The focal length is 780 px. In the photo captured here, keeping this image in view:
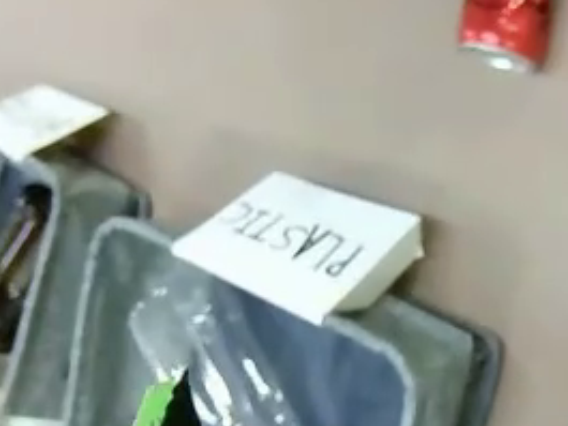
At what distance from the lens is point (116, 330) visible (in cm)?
54.5

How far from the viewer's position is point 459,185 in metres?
0.43

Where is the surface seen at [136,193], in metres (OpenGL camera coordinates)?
(-0.114, 0.015, -0.597)

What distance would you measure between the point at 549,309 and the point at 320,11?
0.25 metres

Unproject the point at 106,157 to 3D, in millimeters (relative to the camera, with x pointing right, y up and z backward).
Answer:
(-149, 46, -640)

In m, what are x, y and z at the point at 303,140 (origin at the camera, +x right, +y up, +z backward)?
(0.012, 0.048, -0.513)

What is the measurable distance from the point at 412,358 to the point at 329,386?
12.6 centimetres

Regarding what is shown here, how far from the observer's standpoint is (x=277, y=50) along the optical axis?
0.54 meters

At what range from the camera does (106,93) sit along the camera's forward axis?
0.65 m

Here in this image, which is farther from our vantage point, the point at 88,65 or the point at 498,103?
the point at 88,65

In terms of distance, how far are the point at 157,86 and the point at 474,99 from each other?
274 millimetres

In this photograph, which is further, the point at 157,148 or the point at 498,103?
the point at 157,148

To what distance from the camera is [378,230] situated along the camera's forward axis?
411 mm

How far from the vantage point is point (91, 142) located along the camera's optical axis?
25.61 inches

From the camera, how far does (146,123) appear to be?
612 millimetres

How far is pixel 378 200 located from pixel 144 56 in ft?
0.85

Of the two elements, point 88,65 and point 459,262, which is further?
point 88,65

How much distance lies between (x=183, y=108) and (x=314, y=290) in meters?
0.25

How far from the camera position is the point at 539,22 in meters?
0.39

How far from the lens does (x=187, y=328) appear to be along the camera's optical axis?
1.741 ft

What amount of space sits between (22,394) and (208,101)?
0.26 metres
